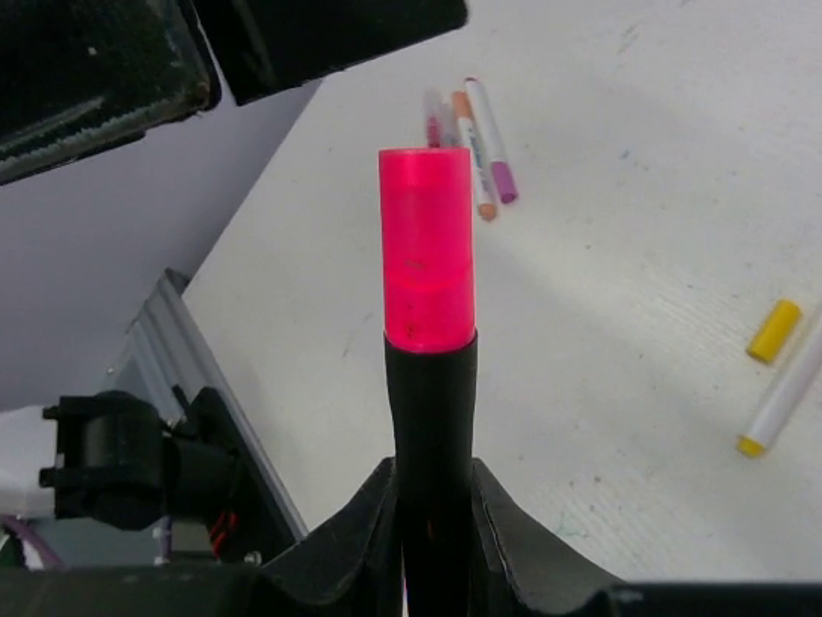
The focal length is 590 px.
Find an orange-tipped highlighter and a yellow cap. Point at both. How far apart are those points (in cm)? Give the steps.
Orange-tipped highlighter: at (485, 205), depth ≈ 41.8 cm
Yellow cap: at (782, 321), depth ≈ 29.0 cm
Gap across the image ≈ 16.6 cm
Depth gap = 41.8 - 29.0 = 12.8 cm
Straight-line distance = √(gap across the image² + depth gap²) = √(16.6² + 12.8²) = 21.0 cm
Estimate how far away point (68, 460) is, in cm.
38.0
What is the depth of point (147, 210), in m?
0.618
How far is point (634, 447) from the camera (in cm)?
32.4
